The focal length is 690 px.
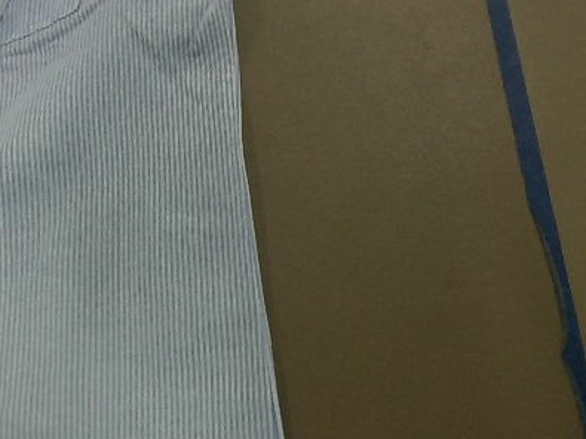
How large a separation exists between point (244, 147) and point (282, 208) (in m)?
0.036

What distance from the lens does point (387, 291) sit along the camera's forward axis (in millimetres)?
296

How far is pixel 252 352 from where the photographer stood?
291 mm

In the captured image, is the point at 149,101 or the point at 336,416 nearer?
the point at 336,416

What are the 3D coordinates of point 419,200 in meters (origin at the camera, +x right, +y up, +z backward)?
(0.056, 0.008, -0.308)

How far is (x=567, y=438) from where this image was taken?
271 millimetres

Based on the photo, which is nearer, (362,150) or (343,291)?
(343,291)

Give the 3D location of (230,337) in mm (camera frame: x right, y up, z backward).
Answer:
(-27, -51, -293)

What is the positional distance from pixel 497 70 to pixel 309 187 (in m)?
0.104

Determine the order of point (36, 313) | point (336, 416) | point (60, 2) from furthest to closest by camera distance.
point (60, 2) → point (36, 313) → point (336, 416)

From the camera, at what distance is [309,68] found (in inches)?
13.17

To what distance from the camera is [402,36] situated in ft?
1.103

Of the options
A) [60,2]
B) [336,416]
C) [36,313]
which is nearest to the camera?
[336,416]

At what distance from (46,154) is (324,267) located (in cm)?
14.3

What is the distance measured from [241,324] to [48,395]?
0.089 meters

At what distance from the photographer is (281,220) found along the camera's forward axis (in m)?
0.310

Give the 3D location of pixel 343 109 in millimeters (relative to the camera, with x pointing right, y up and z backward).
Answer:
(24, 52, -326)

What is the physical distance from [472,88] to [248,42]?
11.0 centimetres

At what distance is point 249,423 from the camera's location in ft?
0.922

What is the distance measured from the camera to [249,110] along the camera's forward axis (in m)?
0.330

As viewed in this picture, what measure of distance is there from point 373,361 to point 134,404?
103 millimetres

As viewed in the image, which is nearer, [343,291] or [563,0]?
[343,291]

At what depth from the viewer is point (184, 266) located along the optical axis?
30.4 centimetres
